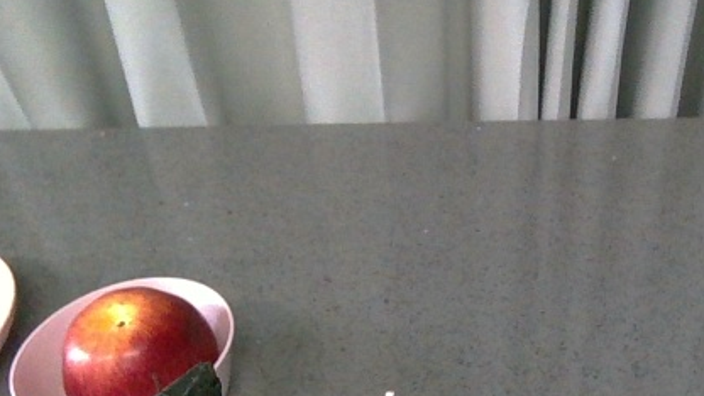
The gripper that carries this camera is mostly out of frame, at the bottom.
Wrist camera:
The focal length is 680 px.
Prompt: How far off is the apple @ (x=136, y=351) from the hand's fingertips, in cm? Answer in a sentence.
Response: Right now, the apple @ (x=136, y=351) is 29.2 centimetres from the gripper tips.

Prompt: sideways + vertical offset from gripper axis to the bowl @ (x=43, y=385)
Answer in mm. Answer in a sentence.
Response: In the end effector's frame, pointing the fingers straight at the bowl @ (x=43, y=385) calls for a shift of 240 millimetres left and 200 millimetres down.

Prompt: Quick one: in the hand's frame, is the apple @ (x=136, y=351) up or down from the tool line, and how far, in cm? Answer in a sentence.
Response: The TCP, moving up or down in the tool frame to center on the apple @ (x=136, y=351), needs to go 15.2 centimetres down.

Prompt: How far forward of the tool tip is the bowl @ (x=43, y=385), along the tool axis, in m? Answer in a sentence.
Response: The approach-axis offset between the TCP and the bowl @ (x=43, y=385) is 0.213 metres.

